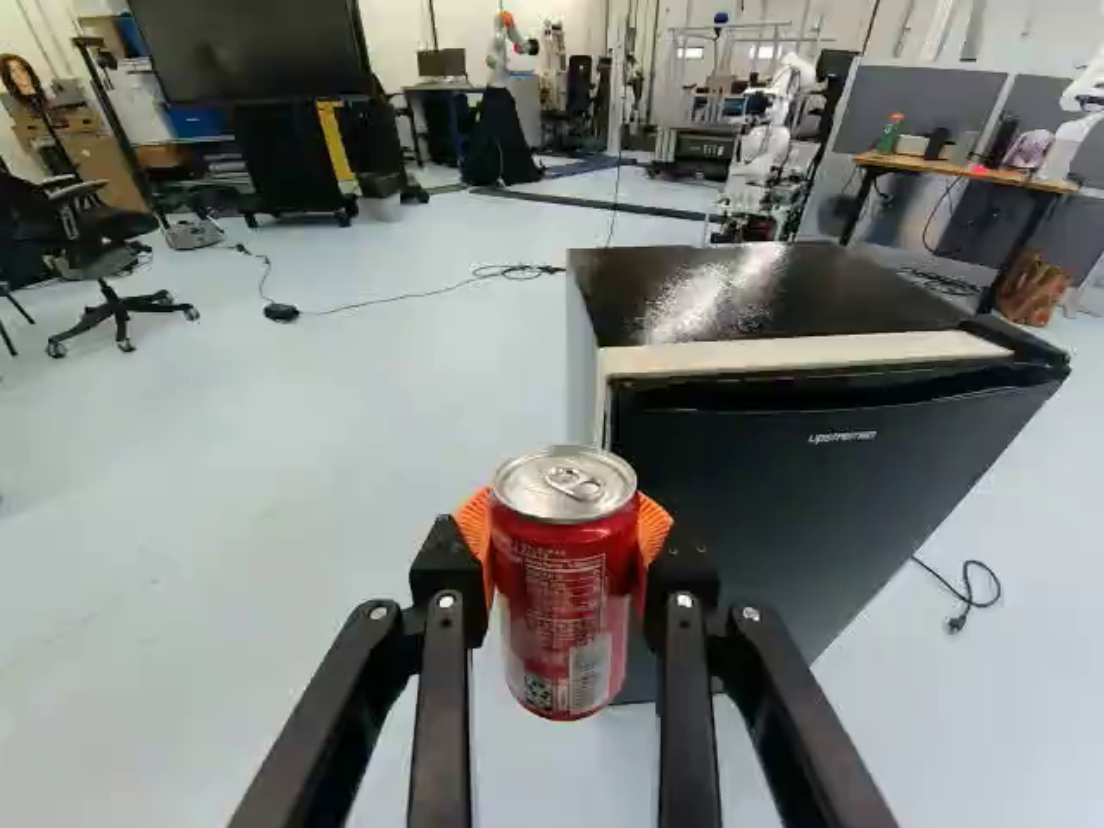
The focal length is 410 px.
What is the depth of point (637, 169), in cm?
606.4
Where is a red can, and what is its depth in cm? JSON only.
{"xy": [566, 595], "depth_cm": 14.6}
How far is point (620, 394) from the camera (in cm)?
38.9
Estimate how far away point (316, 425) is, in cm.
153.6
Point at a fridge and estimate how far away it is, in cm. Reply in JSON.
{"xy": [811, 502], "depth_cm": 47.7}
